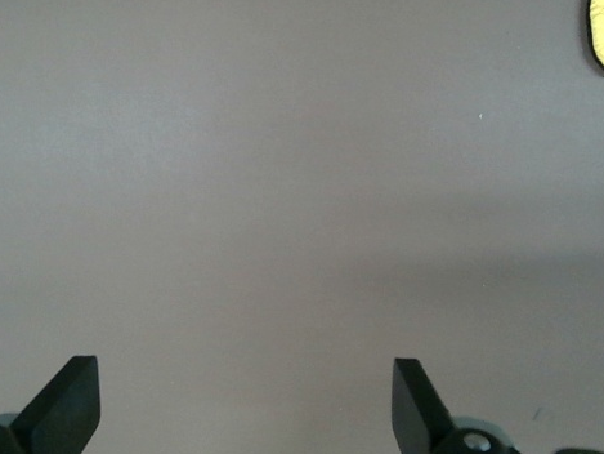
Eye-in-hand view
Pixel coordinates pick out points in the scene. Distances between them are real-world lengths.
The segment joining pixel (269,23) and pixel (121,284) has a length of 37 cm.
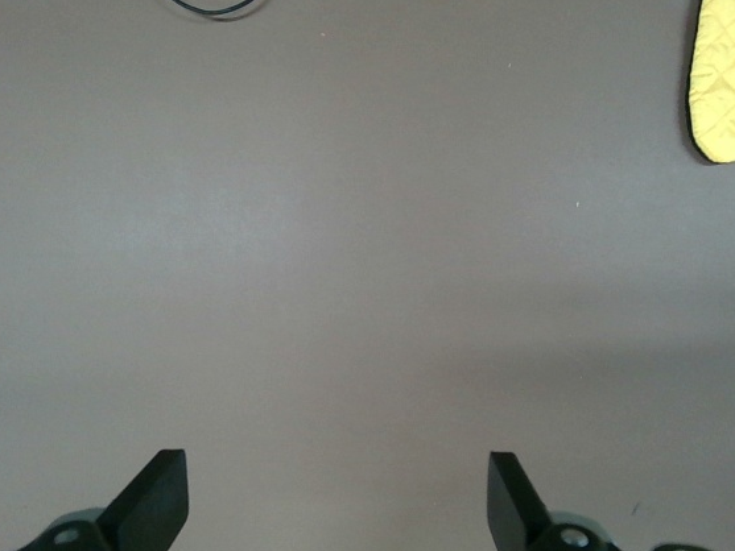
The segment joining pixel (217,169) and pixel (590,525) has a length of 63 cm.
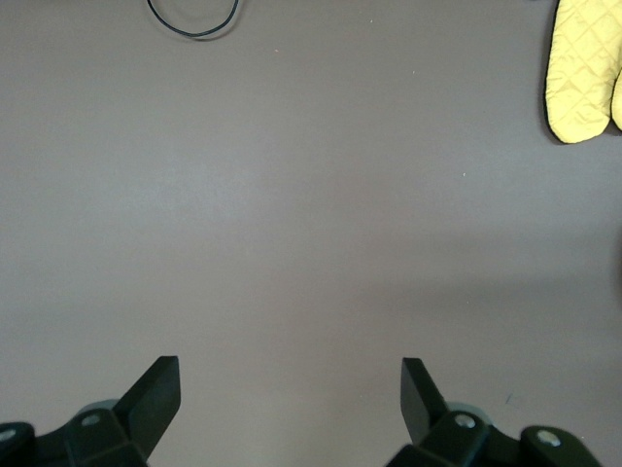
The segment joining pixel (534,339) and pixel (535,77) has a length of 42 cm.
